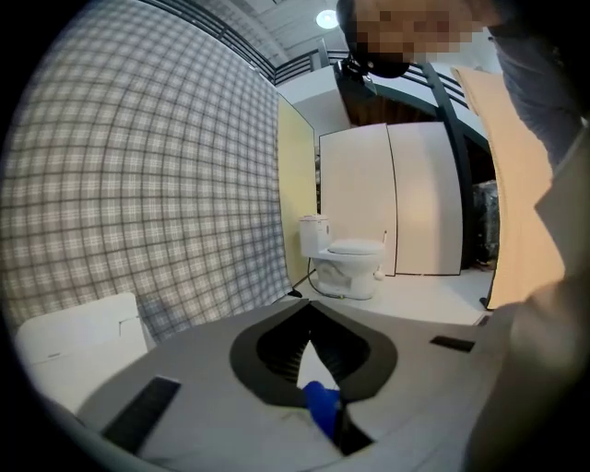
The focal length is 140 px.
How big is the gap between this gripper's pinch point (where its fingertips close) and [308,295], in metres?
1.08

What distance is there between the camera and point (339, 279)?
42.10 inches

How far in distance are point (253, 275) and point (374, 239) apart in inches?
47.89

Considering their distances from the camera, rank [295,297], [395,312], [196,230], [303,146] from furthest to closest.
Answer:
[303,146], [295,297], [395,312], [196,230]

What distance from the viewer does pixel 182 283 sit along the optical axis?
41.9 cm

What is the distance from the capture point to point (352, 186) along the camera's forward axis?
1428 mm

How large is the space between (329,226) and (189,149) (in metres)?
1.05

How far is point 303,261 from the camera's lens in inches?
51.23

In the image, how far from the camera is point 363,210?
139.2 cm

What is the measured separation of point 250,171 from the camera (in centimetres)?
72.2

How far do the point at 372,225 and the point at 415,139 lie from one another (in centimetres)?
108.3

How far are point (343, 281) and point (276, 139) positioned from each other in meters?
1.21

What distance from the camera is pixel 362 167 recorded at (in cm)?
135.8

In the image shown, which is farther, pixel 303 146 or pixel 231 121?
pixel 303 146

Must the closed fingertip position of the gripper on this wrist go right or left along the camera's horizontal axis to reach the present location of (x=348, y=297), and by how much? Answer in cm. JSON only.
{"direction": "right", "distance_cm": 36.2}

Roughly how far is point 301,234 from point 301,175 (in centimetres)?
58.2

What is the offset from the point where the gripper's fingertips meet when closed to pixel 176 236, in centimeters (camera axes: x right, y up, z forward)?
(-46.5, 4.3, 30.1)

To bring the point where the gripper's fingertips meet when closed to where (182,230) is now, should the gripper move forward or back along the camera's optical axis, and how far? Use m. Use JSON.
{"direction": "forward", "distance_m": 0.324}

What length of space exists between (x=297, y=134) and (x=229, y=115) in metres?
0.75

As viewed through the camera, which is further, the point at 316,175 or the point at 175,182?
the point at 316,175

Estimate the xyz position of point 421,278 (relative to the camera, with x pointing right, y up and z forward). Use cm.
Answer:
(119.7, -44.9, 108.9)

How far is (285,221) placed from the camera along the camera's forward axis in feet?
3.38

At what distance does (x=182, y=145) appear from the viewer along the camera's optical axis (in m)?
0.39

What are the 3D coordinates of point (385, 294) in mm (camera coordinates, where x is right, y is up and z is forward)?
(685, -493, 973)

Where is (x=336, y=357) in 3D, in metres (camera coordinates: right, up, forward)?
(0.022, -0.079, 0.070)

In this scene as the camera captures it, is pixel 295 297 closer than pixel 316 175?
Yes

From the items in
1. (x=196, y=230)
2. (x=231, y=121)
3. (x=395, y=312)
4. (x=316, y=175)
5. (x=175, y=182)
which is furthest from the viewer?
(x=316, y=175)
